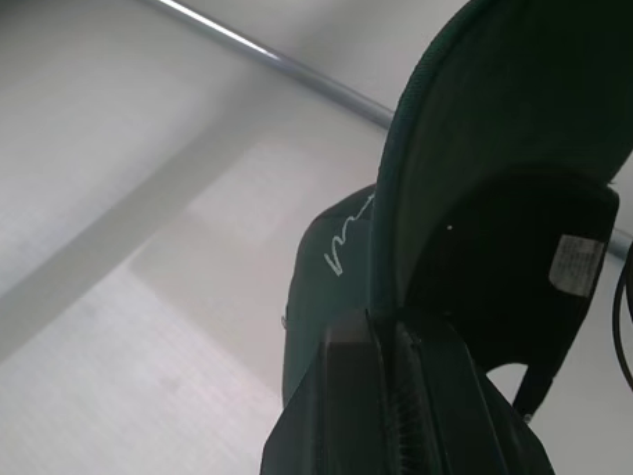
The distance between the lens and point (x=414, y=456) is 6.8 cm.
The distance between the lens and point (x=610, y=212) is 17.9 cm.
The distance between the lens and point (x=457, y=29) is 9.3 cm.
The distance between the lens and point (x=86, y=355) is 67.1 cm.
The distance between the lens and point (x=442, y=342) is 7.9 cm.
